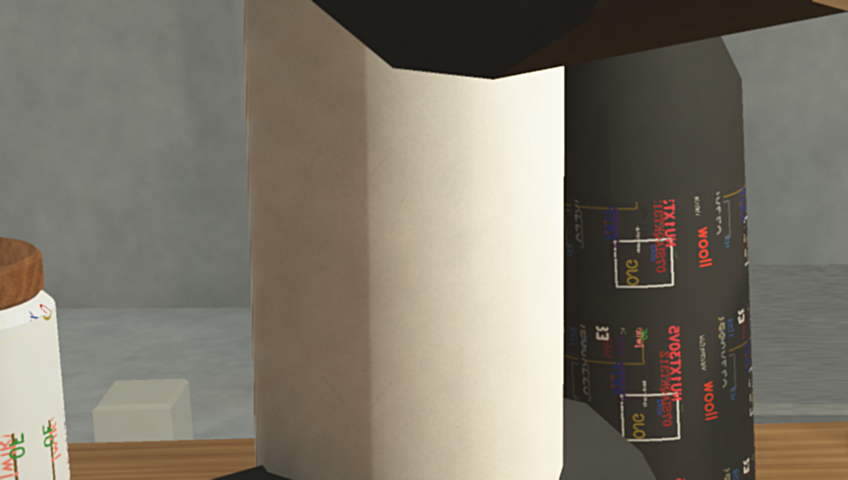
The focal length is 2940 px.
Input: Please determine how far apart the spot at pixel (741,2) and the spot at pixel (426,168) are. Give it in mm.
Output: About 273 millimeters.
Input: So how far away from us is the spot at pixel (760,281) in this picture, in mm?
Output: About 2290 millimeters.
Input: Between the spot at pixel (426,168) and the spot at pixel (741,2), which is nearer the lens?
Output: The spot at pixel (741,2).
Input: which is deeper the spot at pixel (609,292) or the spot at pixel (301,249)
Output: The spot at pixel (609,292).
Input: What's the range from the camera to the spot at pixel (52,189), in mm?
Output: About 4324 millimeters.
Input: The spot at pixel (437,268) is how far from the camera, in mm?
Output: About 707 millimeters.
